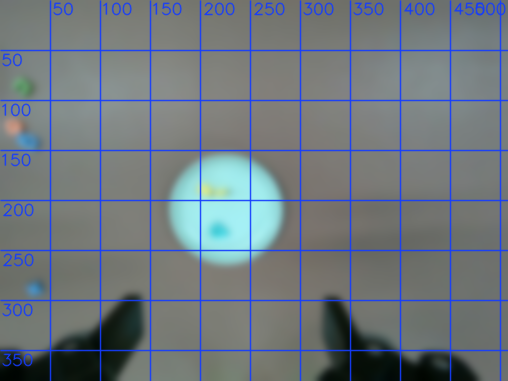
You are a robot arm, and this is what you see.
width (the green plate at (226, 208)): 20 cm.
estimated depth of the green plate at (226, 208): 56 cm.
